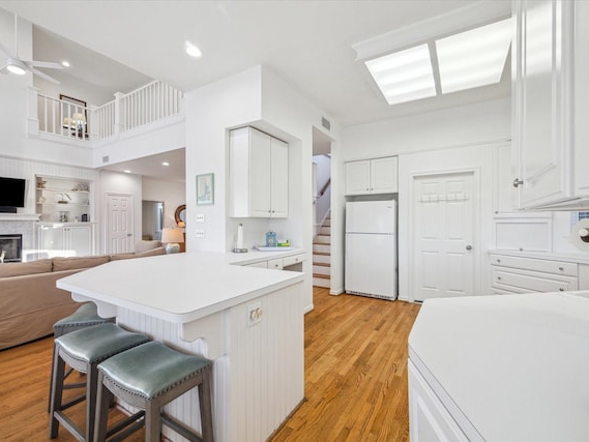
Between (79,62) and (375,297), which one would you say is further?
(79,62)

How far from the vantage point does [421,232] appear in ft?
13.7

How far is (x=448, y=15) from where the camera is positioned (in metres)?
2.19

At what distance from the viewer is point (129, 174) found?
7207 mm

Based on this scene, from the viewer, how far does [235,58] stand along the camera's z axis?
2741mm

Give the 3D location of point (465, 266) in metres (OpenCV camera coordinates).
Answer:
(2.37, 0.64, 3.85)

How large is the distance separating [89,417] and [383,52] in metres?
3.32

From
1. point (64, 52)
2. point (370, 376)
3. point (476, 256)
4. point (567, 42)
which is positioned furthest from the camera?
point (64, 52)

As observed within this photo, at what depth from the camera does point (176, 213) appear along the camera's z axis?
885cm

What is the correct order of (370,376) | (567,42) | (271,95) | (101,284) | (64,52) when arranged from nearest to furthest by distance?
1. (567,42)
2. (101,284)
3. (370,376)
4. (271,95)
5. (64,52)

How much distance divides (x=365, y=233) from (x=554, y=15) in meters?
3.80

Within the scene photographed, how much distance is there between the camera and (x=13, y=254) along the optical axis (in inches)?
205

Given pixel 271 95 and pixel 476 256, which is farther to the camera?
pixel 476 256

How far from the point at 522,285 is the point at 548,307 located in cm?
253

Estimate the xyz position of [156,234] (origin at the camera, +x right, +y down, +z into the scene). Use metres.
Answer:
(-4.41, 0.43, 8.47)

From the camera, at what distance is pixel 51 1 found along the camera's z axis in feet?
6.38

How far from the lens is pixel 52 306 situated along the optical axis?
108 inches

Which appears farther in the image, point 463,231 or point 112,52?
point 463,231

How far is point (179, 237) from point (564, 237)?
493cm

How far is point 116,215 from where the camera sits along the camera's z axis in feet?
22.7

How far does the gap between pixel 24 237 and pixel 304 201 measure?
5.92m

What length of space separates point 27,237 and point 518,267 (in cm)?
837

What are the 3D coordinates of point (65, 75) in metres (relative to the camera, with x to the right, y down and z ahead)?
(-6.14, -3.91, 7.03)
